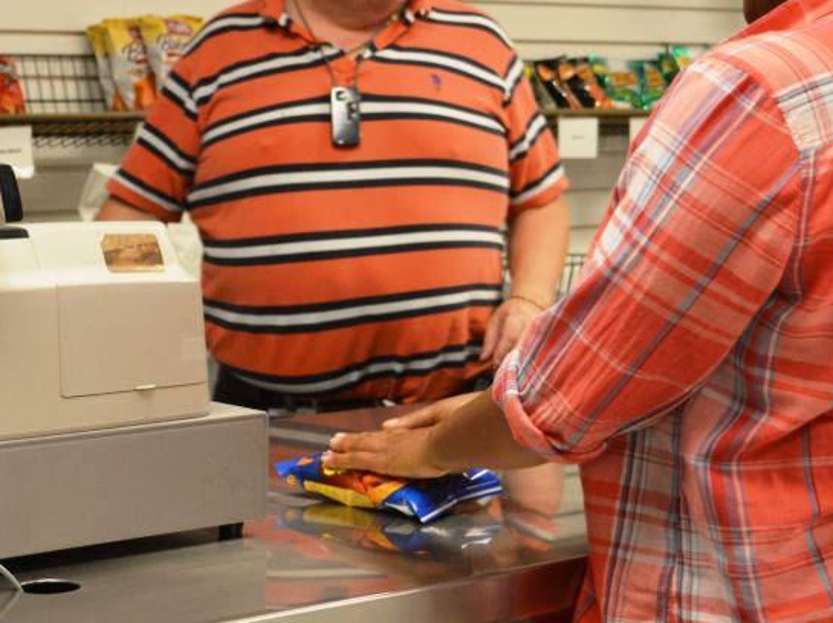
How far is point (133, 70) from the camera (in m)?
4.82
